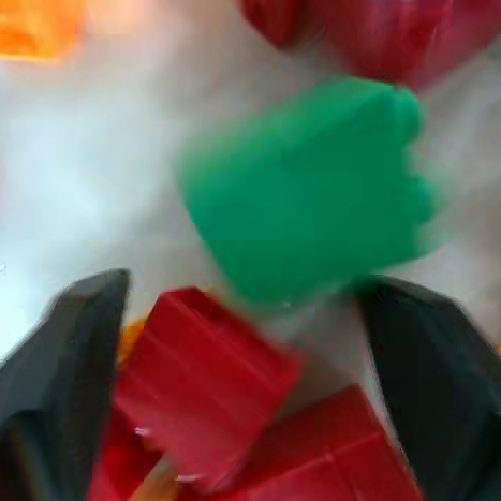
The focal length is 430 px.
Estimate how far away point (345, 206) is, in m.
0.078
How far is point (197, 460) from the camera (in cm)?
8.4
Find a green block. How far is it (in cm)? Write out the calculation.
Location: (306, 199)
Edge pixels: (199, 231), (409, 156)
Size in pixels = √((409 − 199)² + (231 − 156)²) = 223 px
True size ≈ 4.1 cm
Depth = focal length × true size ÷ size in pixels = 430 × 4.1 ÷ 223 = 7.9 cm
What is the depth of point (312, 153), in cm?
7.7
